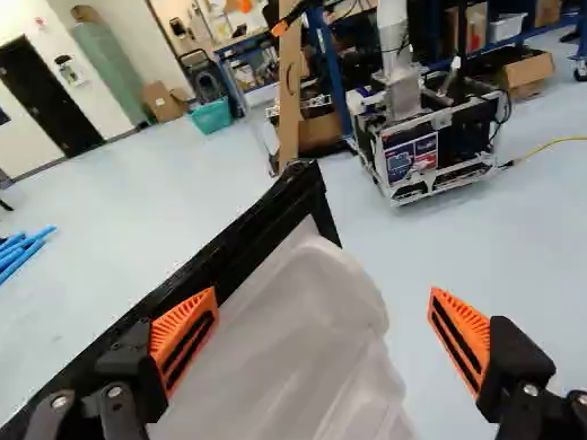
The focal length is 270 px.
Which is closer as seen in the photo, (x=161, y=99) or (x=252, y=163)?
(x=252, y=163)

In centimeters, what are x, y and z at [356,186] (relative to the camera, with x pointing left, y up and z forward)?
(-40.7, 21.3, 172.2)

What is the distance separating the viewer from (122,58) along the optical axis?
19.217 feet

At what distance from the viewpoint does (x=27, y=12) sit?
16.086 ft

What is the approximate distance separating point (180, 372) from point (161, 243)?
6.691 ft

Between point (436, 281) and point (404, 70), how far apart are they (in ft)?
3.039

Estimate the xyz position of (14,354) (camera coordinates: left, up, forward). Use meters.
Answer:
(1.522, -0.738, 1.534)

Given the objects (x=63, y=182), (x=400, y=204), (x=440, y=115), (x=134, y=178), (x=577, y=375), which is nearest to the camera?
(x=577, y=375)

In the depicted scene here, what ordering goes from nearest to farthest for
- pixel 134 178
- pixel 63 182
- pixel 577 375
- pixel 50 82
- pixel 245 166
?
pixel 577 375 → pixel 245 166 → pixel 134 178 → pixel 63 182 → pixel 50 82

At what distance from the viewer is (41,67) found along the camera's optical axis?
17.524 feet

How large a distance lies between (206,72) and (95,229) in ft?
9.330

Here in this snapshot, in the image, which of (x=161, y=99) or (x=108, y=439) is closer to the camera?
(x=108, y=439)

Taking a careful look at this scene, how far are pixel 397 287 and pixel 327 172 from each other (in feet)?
3.863

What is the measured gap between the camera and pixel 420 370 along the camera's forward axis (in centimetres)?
76.6

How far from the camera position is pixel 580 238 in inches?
35.93

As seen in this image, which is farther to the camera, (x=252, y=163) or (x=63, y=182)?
(x=63, y=182)

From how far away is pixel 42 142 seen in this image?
5.890 metres

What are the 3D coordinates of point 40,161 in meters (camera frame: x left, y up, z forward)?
(5.196, 1.184, 6.064)

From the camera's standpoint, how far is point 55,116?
5752mm

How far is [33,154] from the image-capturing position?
5.963m

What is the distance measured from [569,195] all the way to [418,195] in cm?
64.6

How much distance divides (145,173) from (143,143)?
1.808m

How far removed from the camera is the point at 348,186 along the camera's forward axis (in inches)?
69.05
